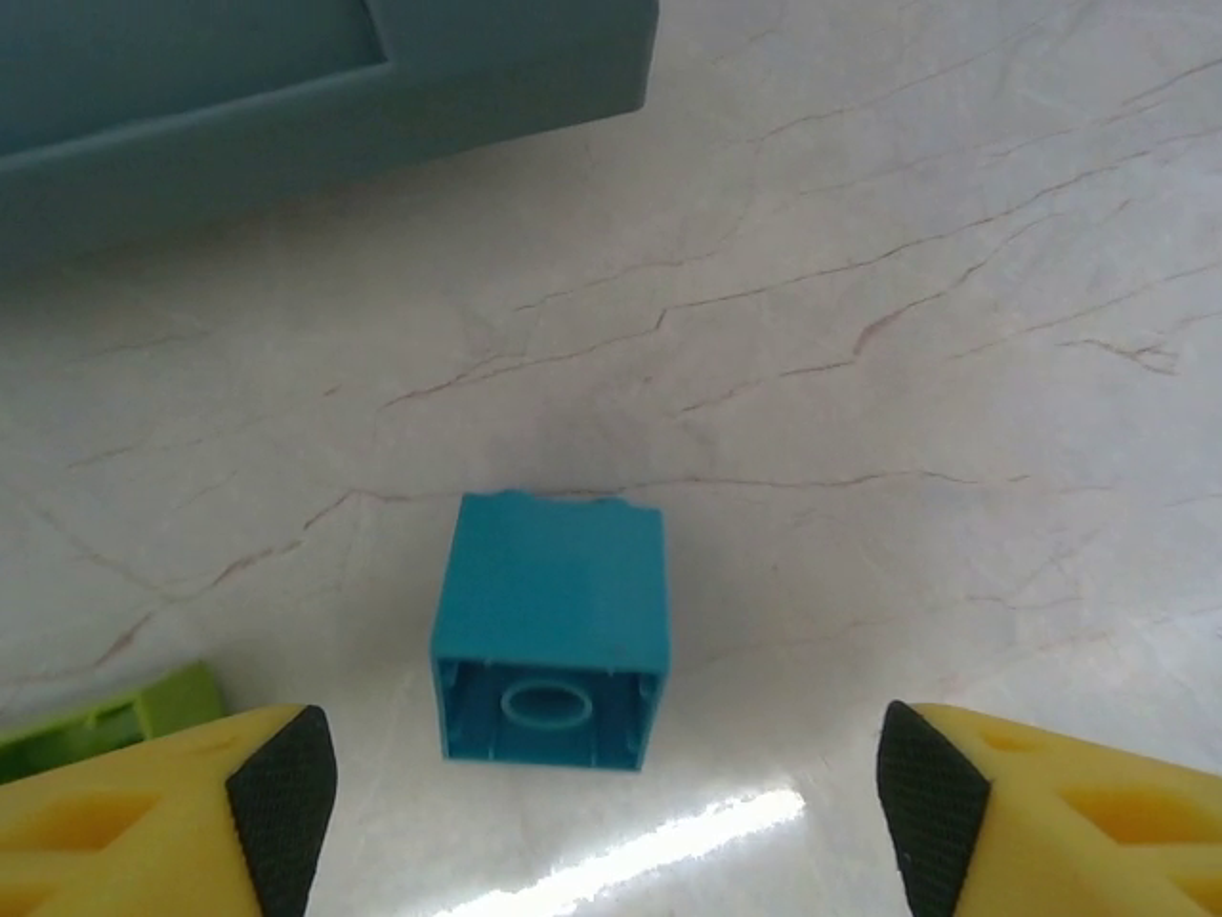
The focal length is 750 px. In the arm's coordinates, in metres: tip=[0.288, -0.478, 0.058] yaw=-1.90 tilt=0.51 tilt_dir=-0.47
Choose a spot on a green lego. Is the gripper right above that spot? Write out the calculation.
Green lego: pixel (184, 698)
Spot straight below the gripper: (597, 712)
Gap right in the image ~ -0.064 m
Gap up in the image ~ 0.000 m
Image right, in the arm's axes = (cos(yaw), sin(yaw)) = (cos(-1.90), sin(-1.90)) = (-0.323, -0.946)
Image up, in the arm's axes = (-sin(yaw), cos(yaw)) = (0.946, -0.323)
Move = gap right * image right + gap up * image up = -0.064 * (-0.323, -0.946) + 0.000 * (0.946, -0.323) = (0.021, 0.061) m
New position = tip + move = (0.288, -0.478) + (0.021, 0.061) = (0.309, -0.417) m
Length of the move = sqrt(0.021**2 + 0.061**2) = 0.065 m
Lined up (within 0.02 m)? 0.065 >= 0.02, so no
